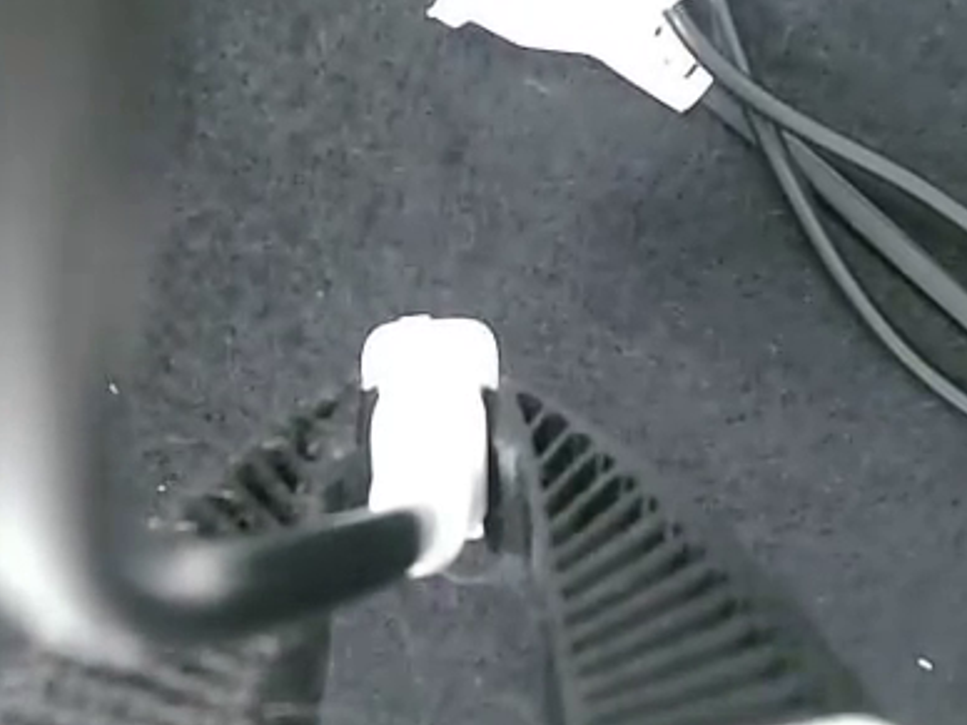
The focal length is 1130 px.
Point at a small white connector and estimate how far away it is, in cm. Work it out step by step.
Location: (429, 367)
Edge pixels: (370, 447), (489, 447)
Span in the image = 489 - 370 = 119 px
Actual span ≈ 1.3 cm
Depth = focal length · actual span / span in the image = 1130 · 1.3 / 119 = 12.3 cm
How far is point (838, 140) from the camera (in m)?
0.157
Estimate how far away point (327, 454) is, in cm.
11.2
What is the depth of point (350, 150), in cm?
16.6
